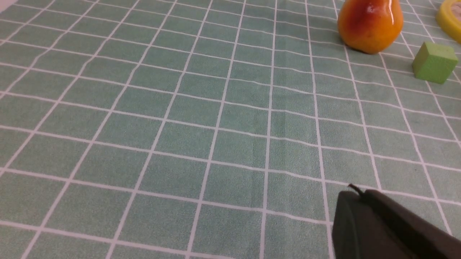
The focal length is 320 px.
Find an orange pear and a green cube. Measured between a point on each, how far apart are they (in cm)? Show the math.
Orange pear: at (371, 25), depth ≈ 40.2 cm
Green cube: at (435, 62), depth ≈ 40.2 cm
Difference across the image ≈ 9.2 cm
Depth difference = 40.2 - 40.2 = 0.0 cm
Total distance = sqrt(difference across the image^2 + depth difference^2) = sqrt(9.2^2 + 0.0^2) = 9.2 cm
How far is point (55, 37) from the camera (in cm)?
37.5
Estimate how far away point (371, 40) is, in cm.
41.5
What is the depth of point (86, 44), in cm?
37.4
